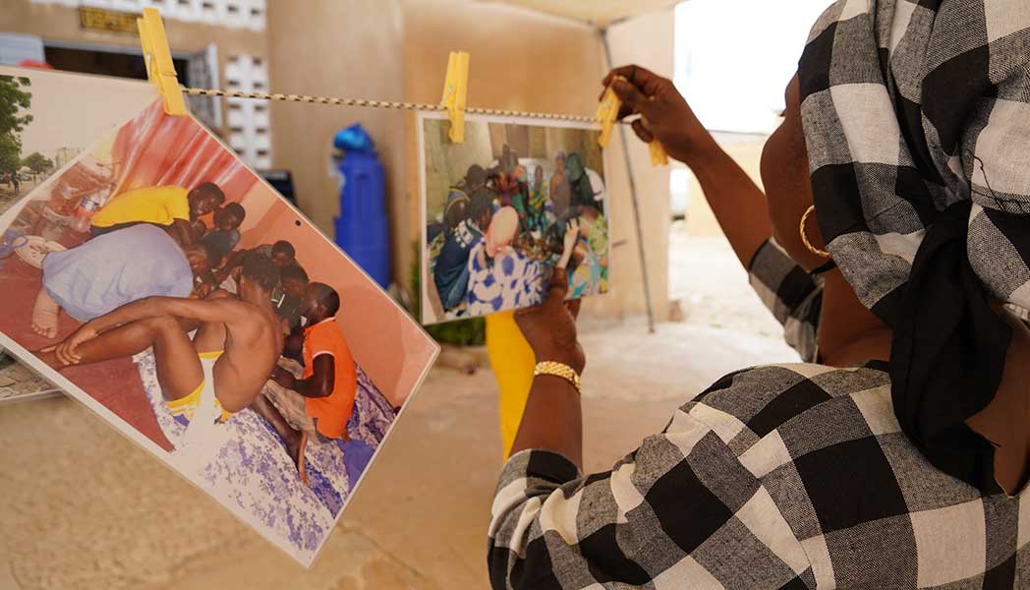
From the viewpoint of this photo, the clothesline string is 0.77 m away.
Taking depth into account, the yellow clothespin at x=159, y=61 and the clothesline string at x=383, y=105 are 0.20 m apart.
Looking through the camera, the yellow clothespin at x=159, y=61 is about 0.63 m away.
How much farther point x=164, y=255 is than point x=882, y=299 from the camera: 0.11 m.
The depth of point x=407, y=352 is 0.75 m.
